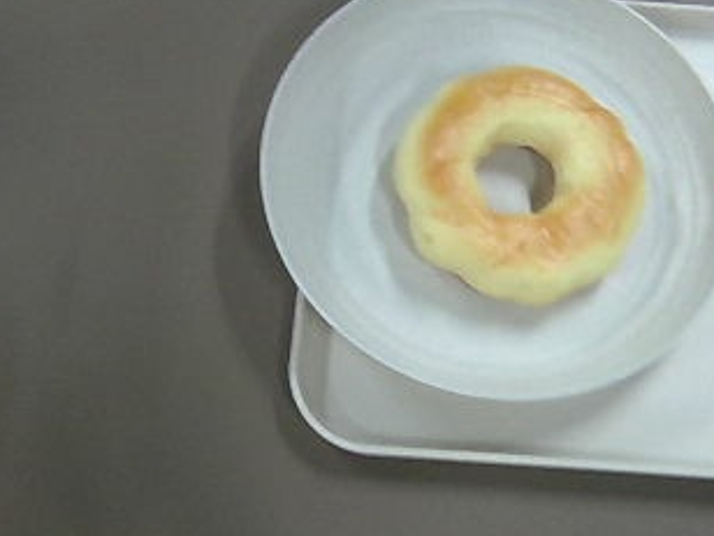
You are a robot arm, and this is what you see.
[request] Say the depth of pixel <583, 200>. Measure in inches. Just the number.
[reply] 17.2
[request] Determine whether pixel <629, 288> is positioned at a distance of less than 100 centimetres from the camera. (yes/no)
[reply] yes
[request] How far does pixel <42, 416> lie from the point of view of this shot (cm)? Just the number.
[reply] 43.3
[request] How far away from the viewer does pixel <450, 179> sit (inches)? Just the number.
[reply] 17.0
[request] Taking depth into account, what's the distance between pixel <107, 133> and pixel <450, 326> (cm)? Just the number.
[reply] 17.6
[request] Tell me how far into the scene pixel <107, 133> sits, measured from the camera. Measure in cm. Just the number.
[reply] 48.3
